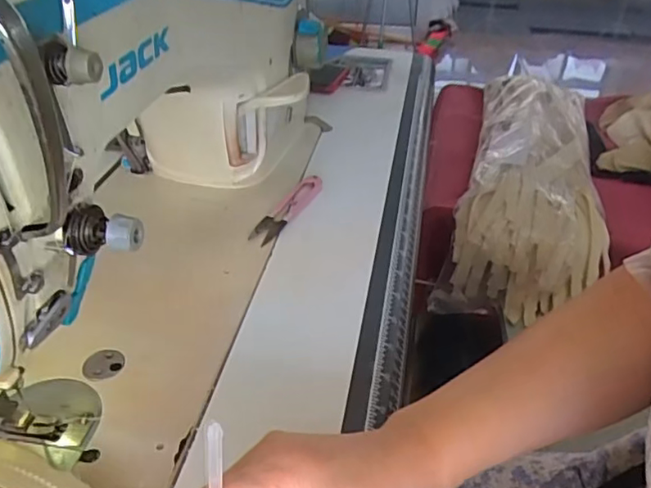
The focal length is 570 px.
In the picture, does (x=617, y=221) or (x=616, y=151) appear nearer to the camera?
(x=617, y=221)

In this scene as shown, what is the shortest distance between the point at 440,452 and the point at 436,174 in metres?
0.768

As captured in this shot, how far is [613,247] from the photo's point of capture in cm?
78.2

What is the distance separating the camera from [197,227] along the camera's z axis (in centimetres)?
48.4

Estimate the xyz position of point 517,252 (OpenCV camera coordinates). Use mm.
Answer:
(263, 12, 769)

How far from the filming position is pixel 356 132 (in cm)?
63.4

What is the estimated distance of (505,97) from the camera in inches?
40.73

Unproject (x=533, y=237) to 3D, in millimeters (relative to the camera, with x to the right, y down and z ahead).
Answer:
(282, -9, 760)

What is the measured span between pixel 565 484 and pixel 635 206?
1.797ft

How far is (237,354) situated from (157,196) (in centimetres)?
21.7

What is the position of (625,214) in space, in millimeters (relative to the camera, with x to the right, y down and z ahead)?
(439, -43, 814)

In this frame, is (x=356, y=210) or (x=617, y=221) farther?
(x=617, y=221)

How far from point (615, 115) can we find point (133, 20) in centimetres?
100.7

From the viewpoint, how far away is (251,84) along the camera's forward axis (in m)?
0.459

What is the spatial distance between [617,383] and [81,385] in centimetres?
31.6

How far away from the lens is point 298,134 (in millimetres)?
618

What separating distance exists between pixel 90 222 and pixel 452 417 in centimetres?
20.0

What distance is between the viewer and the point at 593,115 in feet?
3.521

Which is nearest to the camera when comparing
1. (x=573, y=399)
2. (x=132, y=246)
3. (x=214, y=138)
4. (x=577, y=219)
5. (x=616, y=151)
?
(x=132, y=246)

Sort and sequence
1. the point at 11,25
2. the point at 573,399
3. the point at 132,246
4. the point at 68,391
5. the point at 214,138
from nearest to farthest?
the point at 11,25
the point at 132,246
the point at 573,399
the point at 68,391
the point at 214,138

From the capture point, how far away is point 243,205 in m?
0.509

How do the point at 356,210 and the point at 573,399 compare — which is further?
the point at 356,210

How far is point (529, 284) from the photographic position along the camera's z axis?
776 mm
